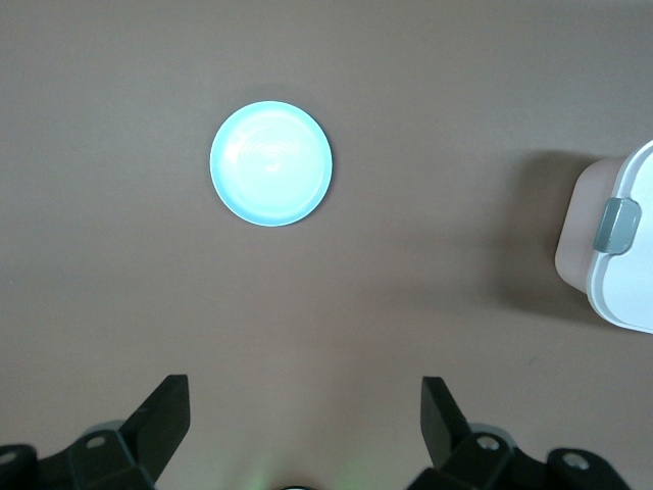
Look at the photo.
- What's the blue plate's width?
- The blue plate: about 189 mm.
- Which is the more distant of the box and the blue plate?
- The blue plate.
